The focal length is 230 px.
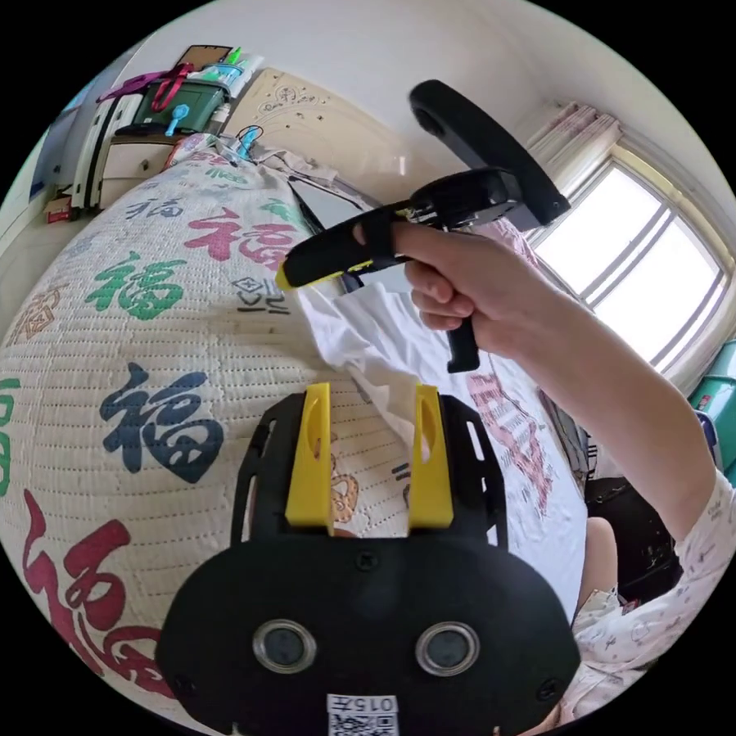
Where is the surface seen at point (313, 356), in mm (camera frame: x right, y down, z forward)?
(-64, -14, 262)

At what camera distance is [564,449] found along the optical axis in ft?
2.39

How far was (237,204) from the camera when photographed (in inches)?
17.28

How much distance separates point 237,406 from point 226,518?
3.60 inches

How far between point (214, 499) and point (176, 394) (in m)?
0.09

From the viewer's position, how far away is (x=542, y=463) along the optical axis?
422mm

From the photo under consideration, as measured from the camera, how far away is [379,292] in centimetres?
37.3

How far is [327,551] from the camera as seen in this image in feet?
0.15

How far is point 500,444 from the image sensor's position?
0.35 metres

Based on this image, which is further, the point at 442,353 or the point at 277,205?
the point at 277,205

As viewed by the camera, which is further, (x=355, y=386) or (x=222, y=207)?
(x=222, y=207)

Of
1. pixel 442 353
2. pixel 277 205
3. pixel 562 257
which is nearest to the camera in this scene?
pixel 442 353

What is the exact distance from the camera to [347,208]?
1002 millimetres

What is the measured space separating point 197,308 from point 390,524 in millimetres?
300

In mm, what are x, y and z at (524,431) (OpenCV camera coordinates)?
(371, 145, 455)

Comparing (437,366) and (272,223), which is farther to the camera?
(272,223)

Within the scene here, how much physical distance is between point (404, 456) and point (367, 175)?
236.0 cm

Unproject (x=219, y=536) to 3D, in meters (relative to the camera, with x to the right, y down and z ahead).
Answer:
(-0.100, 0.110, 0.108)

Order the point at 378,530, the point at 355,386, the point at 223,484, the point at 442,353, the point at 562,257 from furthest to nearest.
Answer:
the point at 562,257 > the point at 442,353 > the point at 355,386 > the point at 378,530 > the point at 223,484

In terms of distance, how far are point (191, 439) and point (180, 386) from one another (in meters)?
0.05

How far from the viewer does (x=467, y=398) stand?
38.1 centimetres

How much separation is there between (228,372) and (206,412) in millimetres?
46

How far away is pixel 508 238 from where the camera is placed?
1293mm
